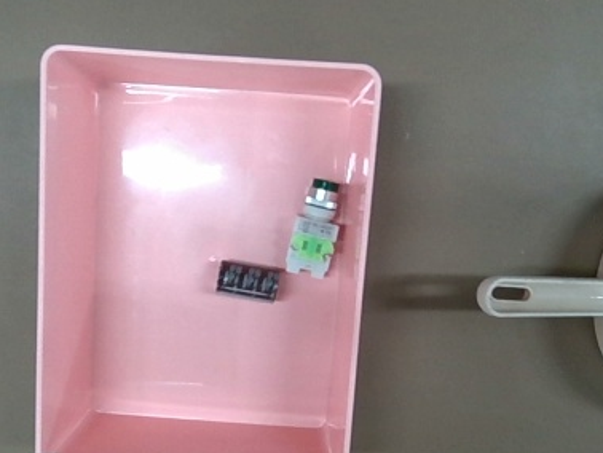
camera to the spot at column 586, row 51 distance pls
roughly 54.6 centimetres
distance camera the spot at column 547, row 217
roughly 55.7 centimetres
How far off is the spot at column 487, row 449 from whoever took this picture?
roughly 57.1 centimetres
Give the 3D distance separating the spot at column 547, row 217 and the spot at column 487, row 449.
roughly 22.1 centimetres
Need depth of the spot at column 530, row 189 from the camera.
roughly 55.4 centimetres
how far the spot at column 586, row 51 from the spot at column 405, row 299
roughly 26.4 centimetres
